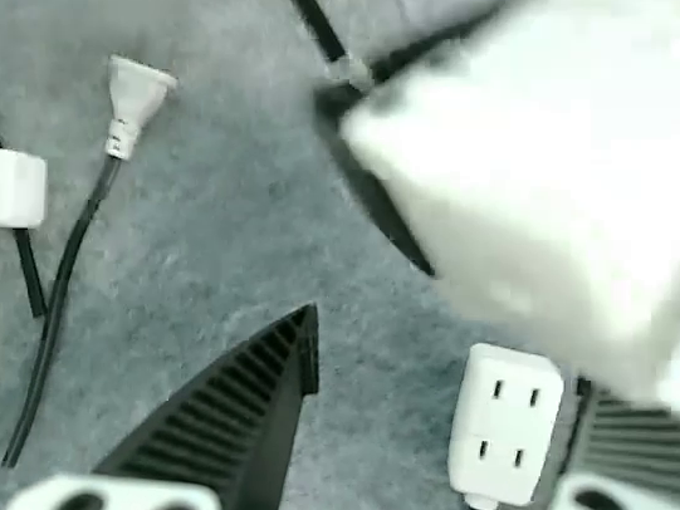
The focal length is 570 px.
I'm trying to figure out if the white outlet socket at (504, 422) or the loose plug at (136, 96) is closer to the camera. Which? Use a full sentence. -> In the depth comparison of the white outlet socket at (504, 422) and the loose plug at (136, 96), the closer one is the white outlet socket.
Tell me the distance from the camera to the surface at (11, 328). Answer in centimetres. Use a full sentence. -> The distance between the lens and the surface at (11, 328) is 23.6 centimetres.
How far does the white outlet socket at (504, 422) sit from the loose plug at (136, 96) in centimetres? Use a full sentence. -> The real-world distance between the loose plug at (136, 96) and the white outlet socket at (504, 422) is approximately 18.0 centimetres.
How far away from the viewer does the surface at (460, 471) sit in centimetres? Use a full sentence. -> The surface at (460, 471) sits 18.8 centimetres from the camera.
